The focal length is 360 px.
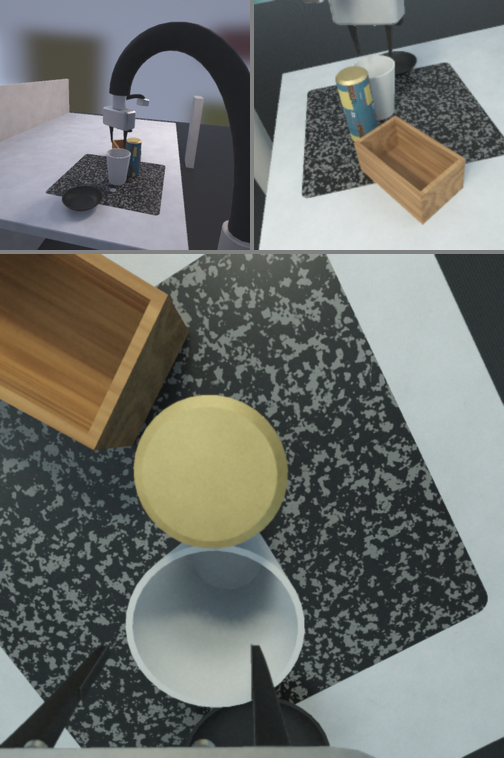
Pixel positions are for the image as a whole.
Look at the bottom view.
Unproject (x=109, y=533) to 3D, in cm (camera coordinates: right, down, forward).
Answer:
(-10.4, 2.0, 26.1)

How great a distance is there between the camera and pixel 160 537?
0.262 meters

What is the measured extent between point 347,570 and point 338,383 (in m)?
0.134

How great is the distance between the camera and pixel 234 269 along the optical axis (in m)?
0.228

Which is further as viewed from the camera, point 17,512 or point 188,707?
point 188,707

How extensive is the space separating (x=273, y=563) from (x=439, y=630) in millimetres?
195

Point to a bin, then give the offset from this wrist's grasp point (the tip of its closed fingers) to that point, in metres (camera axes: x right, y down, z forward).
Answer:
(84, 344), offset (-0.082, -0.161, 0.095)

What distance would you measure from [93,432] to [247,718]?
0.247 meters

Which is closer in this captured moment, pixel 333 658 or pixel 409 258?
pixel 409 258

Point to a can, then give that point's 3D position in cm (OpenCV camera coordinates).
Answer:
[211,472], at (-1.4, -1.1, 11.9)

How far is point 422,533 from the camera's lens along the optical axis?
26.3 cm

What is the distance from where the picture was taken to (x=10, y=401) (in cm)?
18.2

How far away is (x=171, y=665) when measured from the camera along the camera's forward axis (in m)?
0.181

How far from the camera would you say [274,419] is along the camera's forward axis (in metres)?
0.246

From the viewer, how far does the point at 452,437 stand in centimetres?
25.0

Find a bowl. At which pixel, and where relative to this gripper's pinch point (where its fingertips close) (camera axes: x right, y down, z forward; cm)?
(240, 726), offset (1.8, 12.4, 15.2)

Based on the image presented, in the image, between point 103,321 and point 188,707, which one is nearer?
point 103,321

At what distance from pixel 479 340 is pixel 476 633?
42.25 inches

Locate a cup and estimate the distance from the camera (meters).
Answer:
[214, 621], 0.228 meters

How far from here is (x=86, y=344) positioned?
23.3 cm

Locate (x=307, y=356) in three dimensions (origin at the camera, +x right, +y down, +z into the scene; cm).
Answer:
(3.8, -9.9, 23.8)
